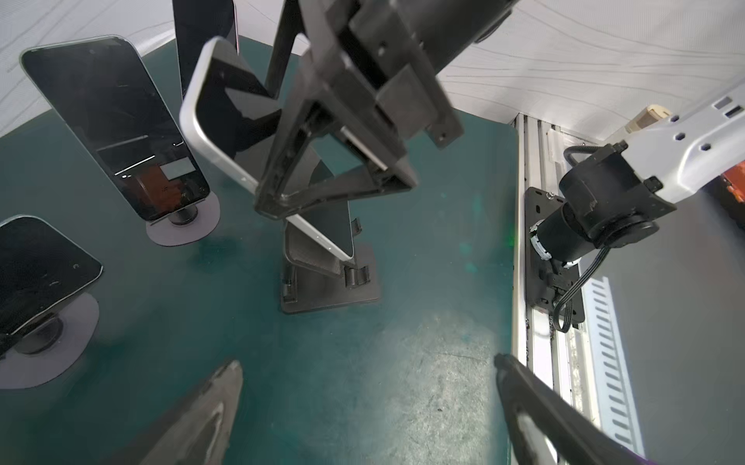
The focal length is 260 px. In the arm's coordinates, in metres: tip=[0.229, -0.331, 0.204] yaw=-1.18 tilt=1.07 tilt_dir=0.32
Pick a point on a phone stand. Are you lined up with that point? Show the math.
Phone stand: at (189, 223)
Going straight down, the gripper lands at: (340, 400)
Error right in the picture ≈ -0.198 m
Error up in the picture ≈ 0.176 m
Picture right, in the arm's axes = (cos(yaw), sin(yaw)) = (cos(-1.18), sin(-1.18)) = (0.381, -0.925)
Picture up, in the arm's axes = (-sin(yaw), cos(yaw)) = (0.925, 0.381)
Move = error right × picture right + error up × picture up = -0.198 × (0.381, -0.925) + 0.176 × (0.925, 0.381) = (0.087, 0.250) m
Goal = tip + move = (0.229, -0.331) + (0.087, 0.250) = (0.316, -0.081) m
Length of the move = √(0.087² + 0.250²) = 0.265 m
Lined up (within 0.02 m)? 0.265 ≥ 0.02, so no
